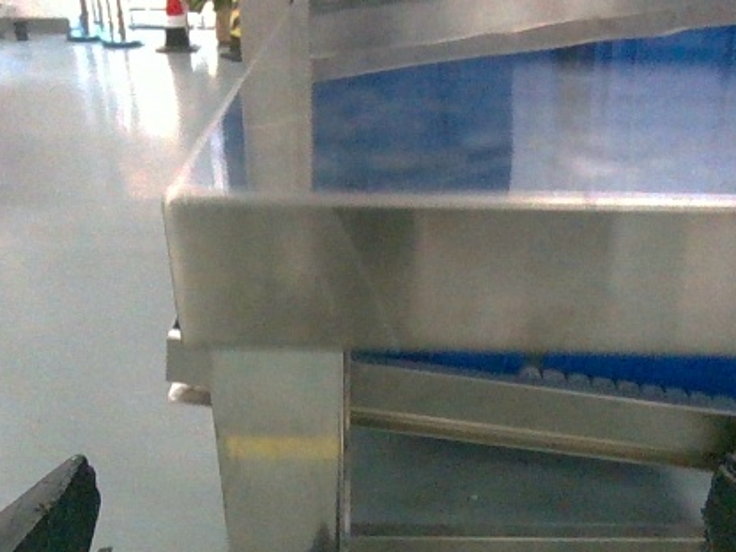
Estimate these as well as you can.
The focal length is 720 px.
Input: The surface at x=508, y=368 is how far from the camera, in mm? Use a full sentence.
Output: Looking through the camera, the surface at x=508, y=368 is about 969 millimetres away.
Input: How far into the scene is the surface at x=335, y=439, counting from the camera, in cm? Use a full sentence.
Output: The surface at x=335, y=439 is at a depth of 22.2 centimetres.
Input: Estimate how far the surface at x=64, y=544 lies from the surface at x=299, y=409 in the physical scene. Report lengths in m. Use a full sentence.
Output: The segment joining the surface at x=299, y=409 and the surface at x=64, y=544 has a length of 0.129 metres.
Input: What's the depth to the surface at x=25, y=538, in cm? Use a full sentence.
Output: Seen from the camera, the surface at x=25, y=538 lies at a depth of 7.6 centimetres.
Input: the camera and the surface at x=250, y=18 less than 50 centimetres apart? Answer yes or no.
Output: no
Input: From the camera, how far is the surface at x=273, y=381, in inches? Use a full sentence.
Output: The distance between the lens and the surface at x=273, y=381 is 8.1 inches.
